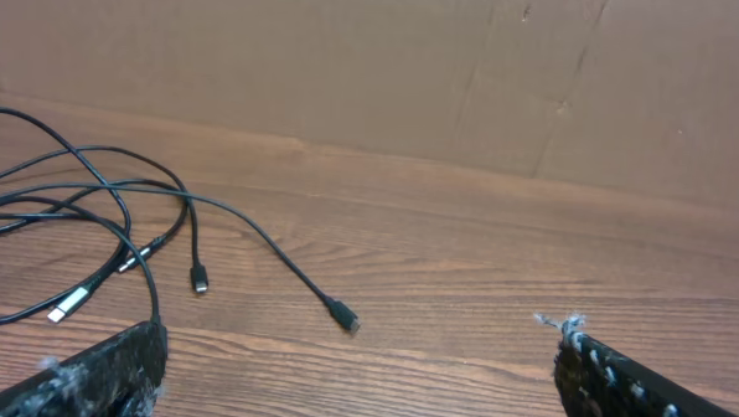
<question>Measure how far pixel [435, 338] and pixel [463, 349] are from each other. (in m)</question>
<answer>About 0.022 metres</answer>
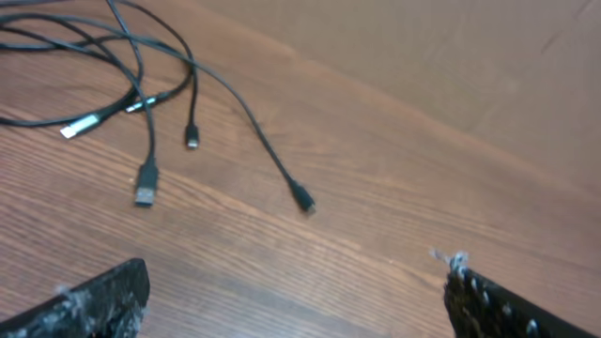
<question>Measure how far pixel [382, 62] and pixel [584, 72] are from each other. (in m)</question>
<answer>About 0.326 metres</answer>
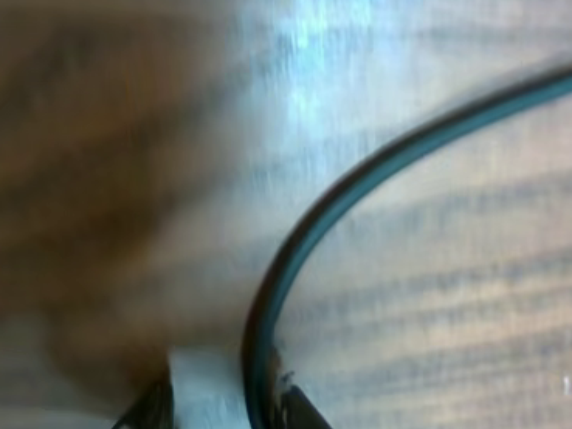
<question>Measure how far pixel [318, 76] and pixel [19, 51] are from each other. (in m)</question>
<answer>About 0.046 metres</answer>
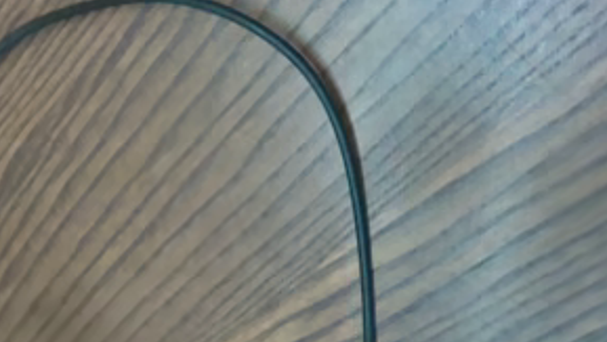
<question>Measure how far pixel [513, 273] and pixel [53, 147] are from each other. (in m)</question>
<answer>About 0.190 metres</answer>
